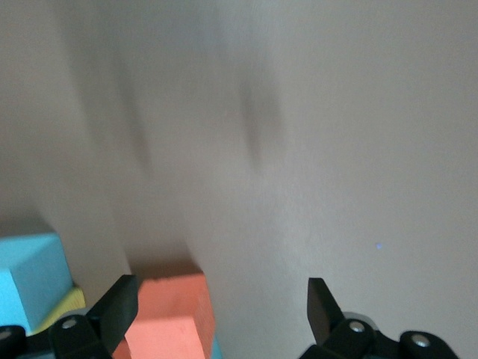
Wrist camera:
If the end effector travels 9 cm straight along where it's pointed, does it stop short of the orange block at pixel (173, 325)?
No.
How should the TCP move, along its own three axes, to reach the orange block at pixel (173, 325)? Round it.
4 cm to the left, 6 cm down and 6 cm forward.
